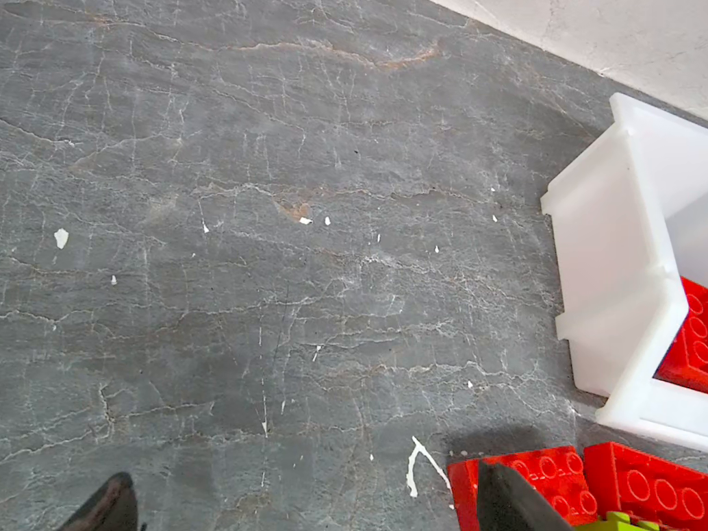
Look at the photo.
Question: If the wrist camera were remounted upside down, on which side of the red rectangular plastic brick at column 664, row 493 would the gripper show up in its photos, left or right?
Answer: right

Question: A crop window starts centred on the image; to move it farther from the red lego at column 696, row 364, should it slide right or left?
Answer: left

Question: Suppose the image is mirrored top-to-bottom; is the red rectangular plastic brick at column 664, row 493 then positioned higher in it than the red lego at column 696, row 364?
Answer: yes

